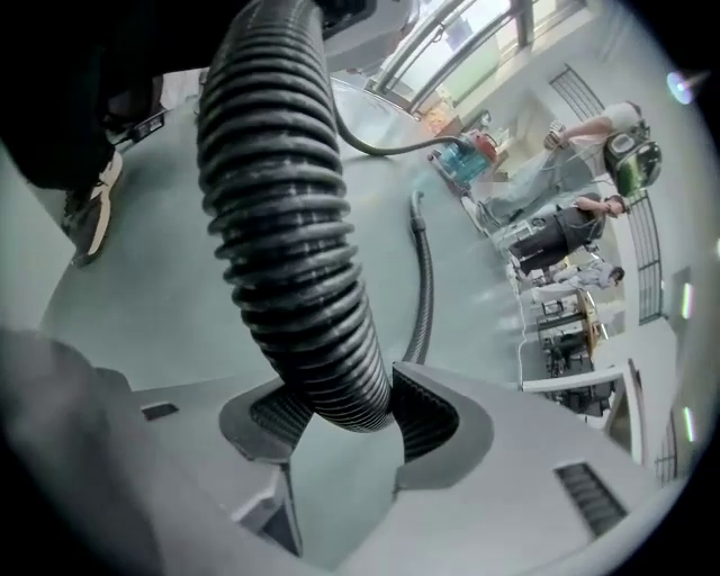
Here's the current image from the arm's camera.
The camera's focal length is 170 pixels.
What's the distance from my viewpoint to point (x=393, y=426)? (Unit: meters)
0.309 meters.
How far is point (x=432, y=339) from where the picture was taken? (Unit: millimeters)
464 millimeters.
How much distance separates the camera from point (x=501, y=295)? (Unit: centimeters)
95.3 centimeters.
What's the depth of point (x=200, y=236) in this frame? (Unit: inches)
10.2 inches.
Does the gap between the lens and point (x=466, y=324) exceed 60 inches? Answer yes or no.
No.
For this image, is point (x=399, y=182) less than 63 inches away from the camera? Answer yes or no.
Yes.
